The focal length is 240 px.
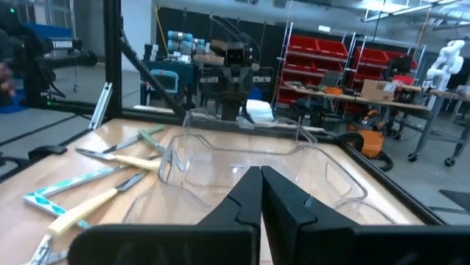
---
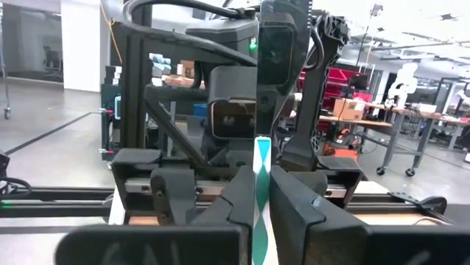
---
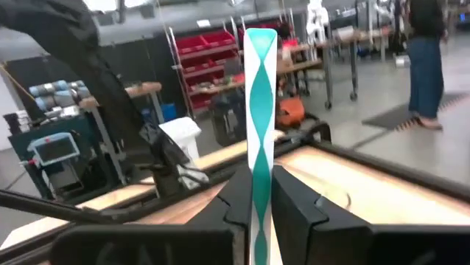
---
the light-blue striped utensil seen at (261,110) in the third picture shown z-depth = 9 cm
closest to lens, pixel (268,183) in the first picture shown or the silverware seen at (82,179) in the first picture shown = pixel (268,183) in the first picture shown
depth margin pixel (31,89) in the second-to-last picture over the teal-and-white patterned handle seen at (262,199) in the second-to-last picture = 492 cm
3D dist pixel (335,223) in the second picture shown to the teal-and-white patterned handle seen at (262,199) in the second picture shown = 4 cm
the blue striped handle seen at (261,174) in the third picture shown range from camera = 9 cm
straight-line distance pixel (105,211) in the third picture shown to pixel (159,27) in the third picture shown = 399 cm
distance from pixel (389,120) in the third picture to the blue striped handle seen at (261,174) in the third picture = 307 cm
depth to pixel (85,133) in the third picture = 212 cm
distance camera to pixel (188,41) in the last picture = 393 cm
